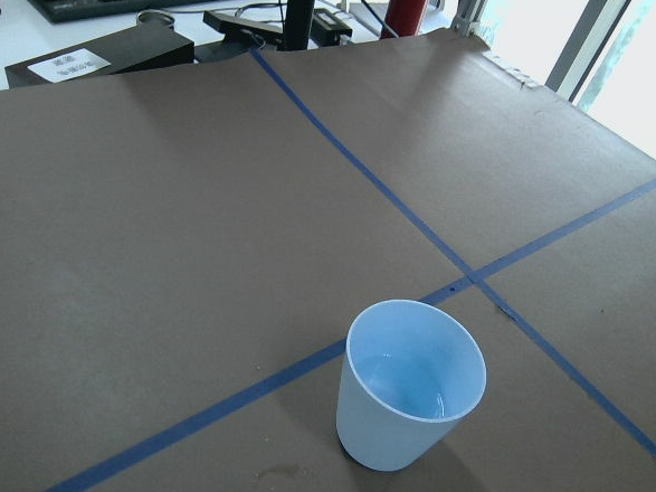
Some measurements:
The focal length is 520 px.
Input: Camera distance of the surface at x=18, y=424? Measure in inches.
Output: I'd estimate 11.6 inches.
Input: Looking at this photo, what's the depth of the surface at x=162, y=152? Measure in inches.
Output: Around 19.3 inches.
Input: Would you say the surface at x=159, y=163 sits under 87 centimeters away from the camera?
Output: Yep.
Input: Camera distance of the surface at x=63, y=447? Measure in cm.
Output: It's 29.0 centimeters away.
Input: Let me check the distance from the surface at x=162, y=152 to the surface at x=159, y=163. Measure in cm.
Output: Roughly 1.8 centimeters.
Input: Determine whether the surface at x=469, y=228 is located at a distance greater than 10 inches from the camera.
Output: Yep.
